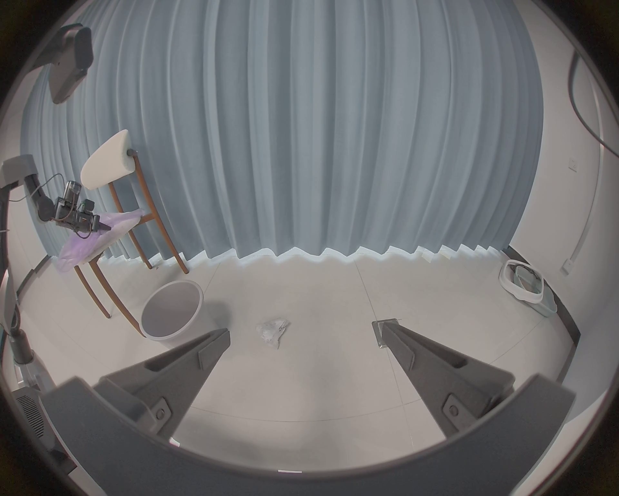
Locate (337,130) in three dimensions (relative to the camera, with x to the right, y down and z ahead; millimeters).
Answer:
(115, -472, 583)

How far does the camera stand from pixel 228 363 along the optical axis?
48.1 cm

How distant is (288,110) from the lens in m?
0.554

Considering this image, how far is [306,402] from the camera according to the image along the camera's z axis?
0.387m

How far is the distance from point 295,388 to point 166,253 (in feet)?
3.451

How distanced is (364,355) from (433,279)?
1.783 feet

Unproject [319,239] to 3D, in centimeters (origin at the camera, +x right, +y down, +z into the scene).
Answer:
(5.2, -4.4, 85.5)

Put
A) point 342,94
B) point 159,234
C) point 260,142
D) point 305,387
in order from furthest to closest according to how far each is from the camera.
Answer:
point 159,234, point 260,142, point 342,94, point 305,387

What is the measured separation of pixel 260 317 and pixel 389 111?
39.33 inches

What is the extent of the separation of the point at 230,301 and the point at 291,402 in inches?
19.30

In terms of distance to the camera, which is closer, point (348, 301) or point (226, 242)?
point (348, 301)

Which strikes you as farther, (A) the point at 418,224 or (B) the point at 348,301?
(A) the point at 418,224

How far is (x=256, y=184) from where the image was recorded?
0.736m

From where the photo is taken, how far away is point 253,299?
712 millimetres

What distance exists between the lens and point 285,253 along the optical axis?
0.976 metres

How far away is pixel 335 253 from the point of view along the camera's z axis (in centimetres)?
95.7

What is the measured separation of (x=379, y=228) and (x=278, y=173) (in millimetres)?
570

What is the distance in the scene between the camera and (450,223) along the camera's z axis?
76.1 cm

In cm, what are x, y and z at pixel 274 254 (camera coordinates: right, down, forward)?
(-20.4, 3.9, 96.9)

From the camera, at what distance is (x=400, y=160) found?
0.631m

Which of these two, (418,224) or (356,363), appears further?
(418,224)

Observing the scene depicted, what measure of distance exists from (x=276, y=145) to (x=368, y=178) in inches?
16.32

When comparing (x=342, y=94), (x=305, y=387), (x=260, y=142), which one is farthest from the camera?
(x=260, y=142)
